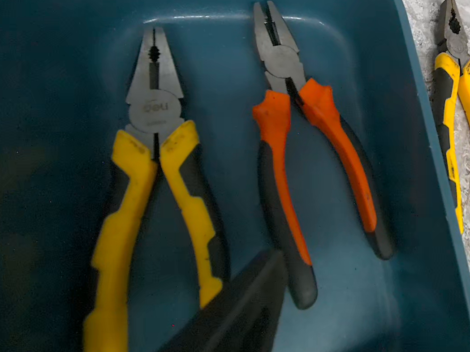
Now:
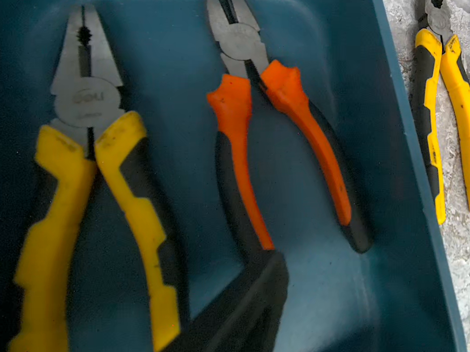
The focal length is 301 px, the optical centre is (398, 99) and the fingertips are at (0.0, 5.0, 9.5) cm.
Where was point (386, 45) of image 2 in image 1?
[413, 65]
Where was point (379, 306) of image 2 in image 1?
[400, 312]
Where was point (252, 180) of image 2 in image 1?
[289, 186]
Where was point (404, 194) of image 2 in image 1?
[427, 201]
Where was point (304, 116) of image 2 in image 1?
[336, 130]
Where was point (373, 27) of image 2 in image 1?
[400, 48]
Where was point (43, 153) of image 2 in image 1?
[118, 154]
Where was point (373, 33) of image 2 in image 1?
[400, 54]
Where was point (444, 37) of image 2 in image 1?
[462, 61]
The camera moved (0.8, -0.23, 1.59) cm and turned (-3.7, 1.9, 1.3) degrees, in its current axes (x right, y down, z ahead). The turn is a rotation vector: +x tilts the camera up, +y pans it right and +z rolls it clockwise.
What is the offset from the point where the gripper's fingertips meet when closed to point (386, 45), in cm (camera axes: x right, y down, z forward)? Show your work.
Same point in image 1: (413, 65)
Lens distortion: small
Corrected for the turn = (413, 65) rotated by (3.7, -1.9, -1.3) degrees = (402, 45)
Disparity in x = 402 - 386 = 16 px
Pixels from centre = 402 - 398 = 4 px
Depth = (focal length * move right - pixels from centre * move ahead) / disparity = (301 * 0.8 - 4 * 1.59) / 16 = (240.8 - 6.36) / 16 = 234.44 / 16 = 14.7 cm
Right of the camera ≈ -0.5 cm
Down from the camera ≈ -2.4 cm
Offset = (right, down, depth) - fingertips = (-0.5, -2.4, 14.7) - (0.0, 5.0, 9.5) = (-0.5, -7.4, 5.2) cm
Would closing now pinch that exact spot? no
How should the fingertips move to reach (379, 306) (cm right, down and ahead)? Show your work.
Same point in image 1: (400, 312)
Lens distortion: small
Corrected for the turn = (400, 312) rotated by (3.7, -1.9, -1.3) degrees = (395, 284)
Disparity in y = 284 - 306 = -22 px
Pixels from centre = 284 - 99 = 185 px
Depth = (focal length * move down - pixels from centre * move ahead) / disparity = (301 * (-0.23) - 185 * 1.59) / (-22) = (-69.23 - 294.15) / (-22) = -363.38 / (-22) = 16.5 cm
Right of the camera ≈ -1.0 cm
Down from the camera ≈ 10.7 cm
Offset = (right, down, depth) - fingertips = (-1.0, 10.7, 16.5) - (0.0, 5.0, 9.5) = (-1.0, 5.7, 7.0) cm
Would closing now pinch that exact spot? no
